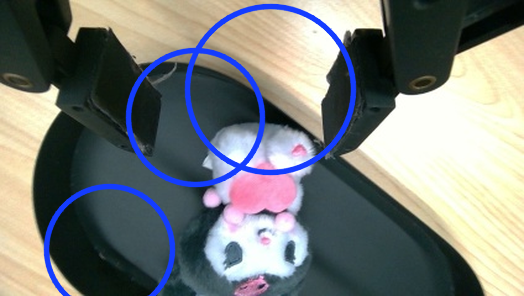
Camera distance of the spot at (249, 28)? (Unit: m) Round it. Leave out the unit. 0.16
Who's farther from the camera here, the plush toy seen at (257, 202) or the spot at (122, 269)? spot at (122, 269)
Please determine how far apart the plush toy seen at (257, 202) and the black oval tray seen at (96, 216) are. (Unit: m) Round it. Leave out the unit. 0.12
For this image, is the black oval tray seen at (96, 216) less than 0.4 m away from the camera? Yes.
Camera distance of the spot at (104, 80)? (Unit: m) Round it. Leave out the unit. 0.07
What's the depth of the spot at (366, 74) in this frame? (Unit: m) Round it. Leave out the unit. 0.07
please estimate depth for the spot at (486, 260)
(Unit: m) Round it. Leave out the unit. 0.19
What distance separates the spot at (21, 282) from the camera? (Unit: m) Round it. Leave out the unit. 0.19
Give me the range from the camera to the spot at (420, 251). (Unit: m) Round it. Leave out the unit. 0.19
